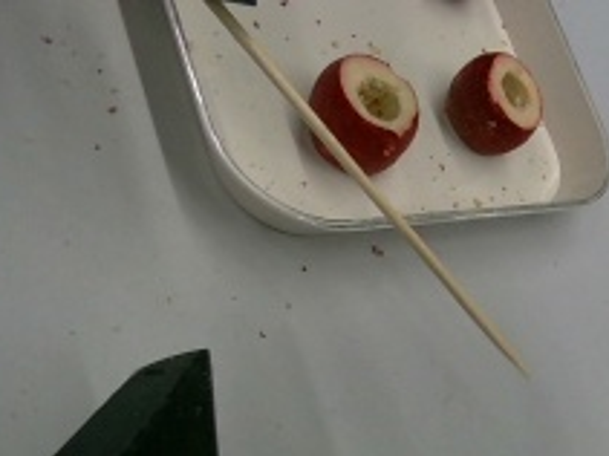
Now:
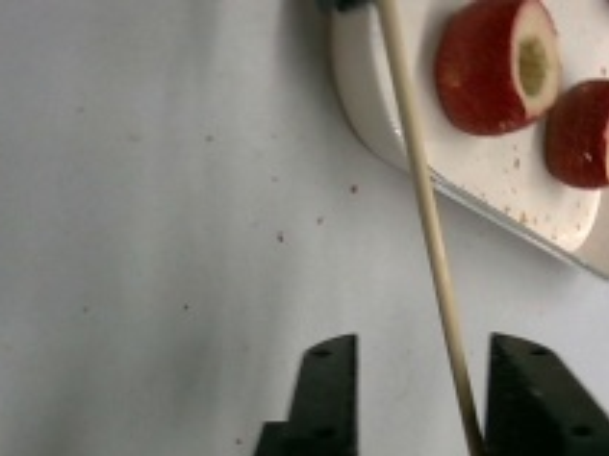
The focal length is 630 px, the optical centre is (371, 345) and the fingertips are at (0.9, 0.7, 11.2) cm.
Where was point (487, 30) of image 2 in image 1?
[328, 100]
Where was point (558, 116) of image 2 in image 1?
[453, 111]
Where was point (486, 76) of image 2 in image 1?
[346, 130]
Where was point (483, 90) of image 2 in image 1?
[351, 141]
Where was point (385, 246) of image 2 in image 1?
[357, 293]
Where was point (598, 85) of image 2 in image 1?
[468, 67]
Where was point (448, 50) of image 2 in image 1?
[316, 130]
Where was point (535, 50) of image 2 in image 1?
[377, 86]
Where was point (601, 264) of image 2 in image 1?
[582, 192]
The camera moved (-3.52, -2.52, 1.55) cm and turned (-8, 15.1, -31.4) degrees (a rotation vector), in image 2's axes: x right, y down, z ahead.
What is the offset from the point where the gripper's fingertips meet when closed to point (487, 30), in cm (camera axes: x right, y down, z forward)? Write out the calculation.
In image 1: (328, 100)
Lens distortion: small
Corrected for the turn = (328, 100) rotated by (8, -15.1, 31.4) degrees = (330, -43)
Shift in x = 330 - 487 = -157 px
Pixels from centre = 330 - 371 = -41 px
Depth = (focal length * move right - pixels from centre * move ahead) / shift = (630 * (-3.52) - (-41) * 1.55) / (-157) = (-2217.6 - (-63.55)) / (-157) = -2154.05 / (-157) = 13.7 cm
Right of the camera = (x - centre x) * depth / focal length = (487 - 371) * 13.7 / 630 = 2.5 cm
Down from the camera = (y - centre y) * depth / focal length = (30 - 345) * 13.7 / 630 = -6.8 cm
Offset = (right, down, depth) - fingertips = (2.5, -6.8, 13.7) - (0.9, 0.7, 11.2) = (1.6, -7.5, 2.5) cm
Is that point where the fingertips would close? no
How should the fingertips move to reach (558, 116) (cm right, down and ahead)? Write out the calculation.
In image 1: (453, 111)
Lens distortion: small
Corrected for the turn = (453, 111) rotated by (8, -15.1, 31.4) degrees = (432, 53)
Shift in x = 432 - 558 = -126 px
Pixels from centre = 432 - 371 = 61 px
Depth = (focal length * move right - pixels from centre * move ahead) / shift = (630 * (-3.52) - 61 * 1.55) / (-126) = (-2217.6 - 94.55) / (-126) = -2312.15 / (-126) = 18.4 cm
Right of the camera = (x - centre x) * depth / focal length = (558 - 371) * 18.4 / 630 = 5.5 cm
Down from the camera = (y - centre y) * depth / focal length = (116 - 345) * 18.4 / 630 = -6.7 cm
Offset = (right, down, depth) - fingertips = (5.5, -6.7, 18.4) - (0.9, 0.7, 11.2) = (4.6, -7.4, 7.2) cm
Is that point where the fingertips would close? no
